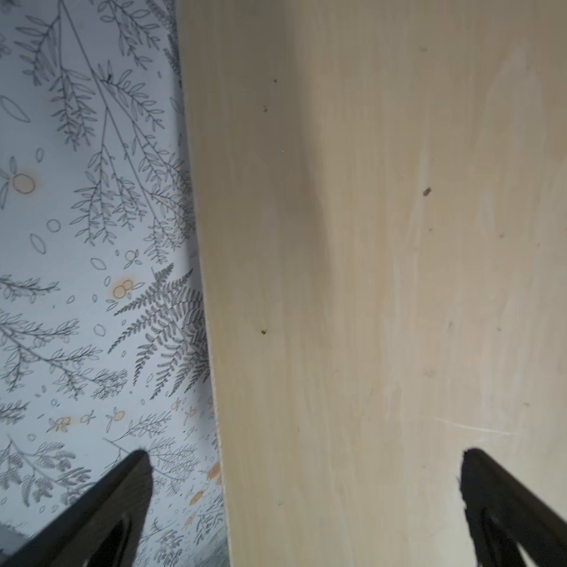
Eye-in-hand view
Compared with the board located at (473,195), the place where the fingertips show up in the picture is lower.
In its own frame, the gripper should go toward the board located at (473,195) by 7.8 cm to the right and 5.5 cm up.
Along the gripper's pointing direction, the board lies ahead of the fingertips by 8.6 cm.
